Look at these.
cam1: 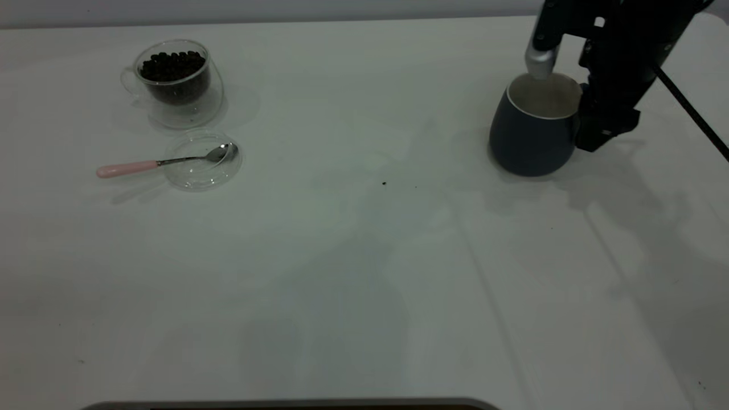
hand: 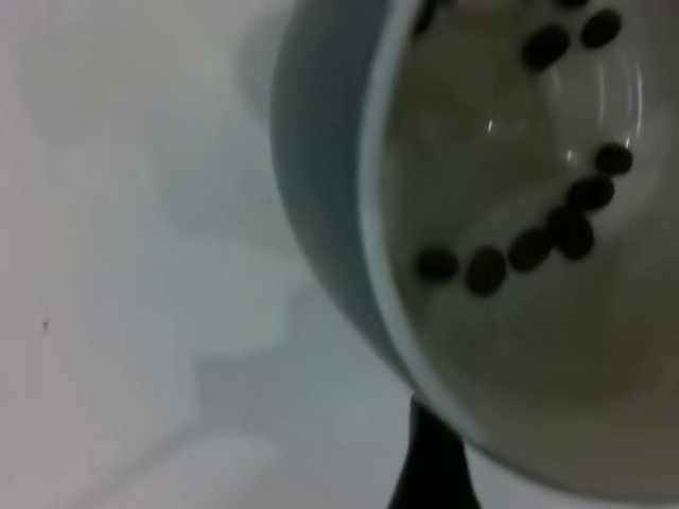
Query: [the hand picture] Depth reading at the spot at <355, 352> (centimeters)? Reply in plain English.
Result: It's roughly 17.1 cm from the lens.
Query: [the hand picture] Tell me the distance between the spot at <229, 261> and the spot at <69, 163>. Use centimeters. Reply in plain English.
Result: 4.3 cm
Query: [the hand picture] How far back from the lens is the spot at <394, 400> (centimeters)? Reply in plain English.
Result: Maybe 17.7 cm.
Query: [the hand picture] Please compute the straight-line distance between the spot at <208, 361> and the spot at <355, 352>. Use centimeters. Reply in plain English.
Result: Best guess: 3.9 cm.
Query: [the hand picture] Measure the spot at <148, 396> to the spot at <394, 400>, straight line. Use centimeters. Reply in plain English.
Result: Around 6.5 cm, point to point.
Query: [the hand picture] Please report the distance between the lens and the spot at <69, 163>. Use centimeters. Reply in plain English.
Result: It's 15.0 cm away.
